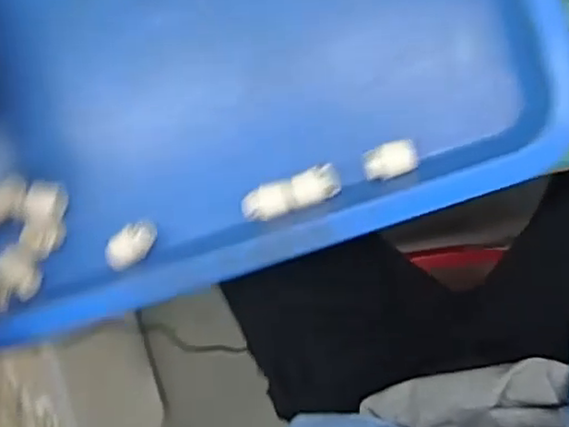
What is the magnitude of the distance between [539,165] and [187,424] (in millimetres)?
956

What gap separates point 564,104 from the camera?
351 millimetres

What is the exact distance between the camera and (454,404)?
51.8cm

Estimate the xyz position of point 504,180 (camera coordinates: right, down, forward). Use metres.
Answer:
(0.123, -0.019, 0.362)

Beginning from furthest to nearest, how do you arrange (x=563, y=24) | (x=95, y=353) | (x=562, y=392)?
(x=95, y=353), (x=562, y=392), (x=563, y=24)

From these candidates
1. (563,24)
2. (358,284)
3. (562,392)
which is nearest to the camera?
(563,24)

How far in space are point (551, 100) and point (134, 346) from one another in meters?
0.94

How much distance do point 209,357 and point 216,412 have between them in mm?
100

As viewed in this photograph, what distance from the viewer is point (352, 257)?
0.60 metres

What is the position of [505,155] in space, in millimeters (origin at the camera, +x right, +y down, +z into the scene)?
(125, -33, 366)

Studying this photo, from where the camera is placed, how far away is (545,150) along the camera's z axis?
0.35 m

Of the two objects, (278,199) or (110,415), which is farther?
(110,415)

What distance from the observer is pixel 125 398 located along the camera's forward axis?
111.7 centimetres

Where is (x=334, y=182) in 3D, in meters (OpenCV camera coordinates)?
(0.030, -0.019, 0.389)

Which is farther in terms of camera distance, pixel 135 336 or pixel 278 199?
pixel 135 336

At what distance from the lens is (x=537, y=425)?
43.5 centimetres

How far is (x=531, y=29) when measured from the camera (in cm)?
35.8

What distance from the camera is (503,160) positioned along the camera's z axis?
14.43 inches

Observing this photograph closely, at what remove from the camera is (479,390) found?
0.52m

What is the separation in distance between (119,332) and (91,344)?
5.5cm

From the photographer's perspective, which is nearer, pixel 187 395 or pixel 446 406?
pixel 446 406

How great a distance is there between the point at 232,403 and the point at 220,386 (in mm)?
37

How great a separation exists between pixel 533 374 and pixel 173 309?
30.68 inches
